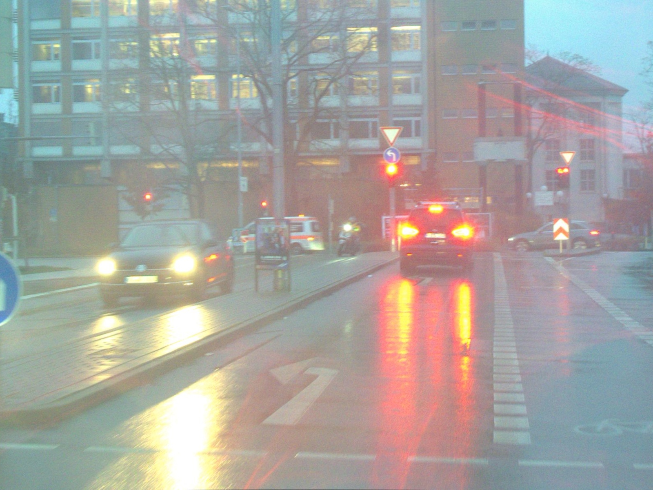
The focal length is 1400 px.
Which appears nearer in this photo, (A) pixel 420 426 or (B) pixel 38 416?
(B) pixel 38 416

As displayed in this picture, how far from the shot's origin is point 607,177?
50.0 metres

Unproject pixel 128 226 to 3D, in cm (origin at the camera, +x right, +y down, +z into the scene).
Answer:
(-149, -14, 1051)

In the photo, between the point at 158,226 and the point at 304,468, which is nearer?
the point at 304,468

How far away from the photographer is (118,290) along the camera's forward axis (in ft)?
34.4

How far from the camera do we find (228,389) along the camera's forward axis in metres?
10.3

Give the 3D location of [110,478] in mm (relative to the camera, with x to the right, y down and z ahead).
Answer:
(-1584, 1703, 10253)

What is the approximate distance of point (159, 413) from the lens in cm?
1045

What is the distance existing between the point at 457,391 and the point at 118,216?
41356 mm

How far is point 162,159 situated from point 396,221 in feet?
135

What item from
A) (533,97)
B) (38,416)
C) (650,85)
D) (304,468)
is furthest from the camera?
(533,97)

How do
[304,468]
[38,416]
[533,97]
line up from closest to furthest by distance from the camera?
1. [304,468]
2. [38,416]
3. [533,97]

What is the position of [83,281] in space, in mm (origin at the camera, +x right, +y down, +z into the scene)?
(-1818, 271, 10413)

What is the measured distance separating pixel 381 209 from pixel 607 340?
9.32m

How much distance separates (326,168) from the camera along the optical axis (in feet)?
169

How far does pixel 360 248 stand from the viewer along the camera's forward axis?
169 feet

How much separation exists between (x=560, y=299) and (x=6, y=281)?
41.5 meters

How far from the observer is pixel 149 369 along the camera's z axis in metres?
10.5

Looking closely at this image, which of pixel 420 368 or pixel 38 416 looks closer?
pixel 38 416

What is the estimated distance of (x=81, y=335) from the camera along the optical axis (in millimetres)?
10400

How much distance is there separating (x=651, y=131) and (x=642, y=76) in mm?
1698

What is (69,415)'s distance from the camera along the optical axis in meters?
10.3

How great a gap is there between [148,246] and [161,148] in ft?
2.43
